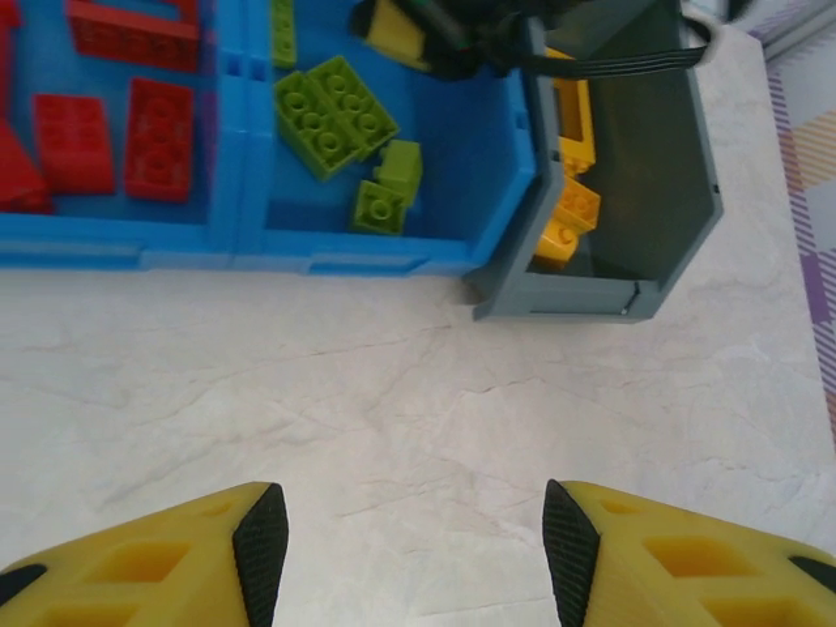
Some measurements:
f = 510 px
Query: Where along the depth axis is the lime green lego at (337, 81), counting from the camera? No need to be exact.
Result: Roughly 14 inches.
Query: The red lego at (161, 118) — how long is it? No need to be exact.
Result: About 3 inches, I think.
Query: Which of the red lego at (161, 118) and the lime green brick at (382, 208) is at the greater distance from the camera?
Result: The lime green brick is more distant.
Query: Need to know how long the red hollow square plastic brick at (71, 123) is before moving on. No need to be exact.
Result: Roughly 2 inches.
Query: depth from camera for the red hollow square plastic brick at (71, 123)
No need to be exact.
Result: Looks like 10 inches.
